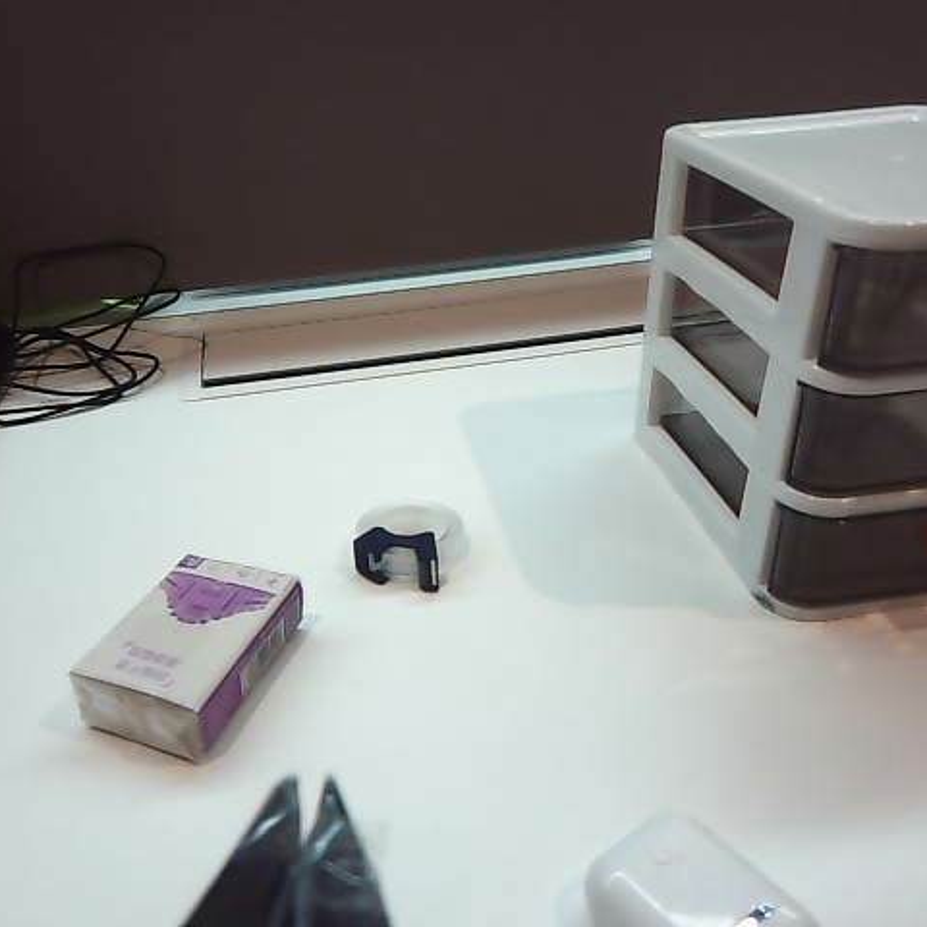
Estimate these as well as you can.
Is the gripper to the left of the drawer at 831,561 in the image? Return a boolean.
true
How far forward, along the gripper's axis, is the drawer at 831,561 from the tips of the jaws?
Approximately 8.1 inches.
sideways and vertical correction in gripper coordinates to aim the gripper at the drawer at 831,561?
6.7 inches right and 4.4 inches down.
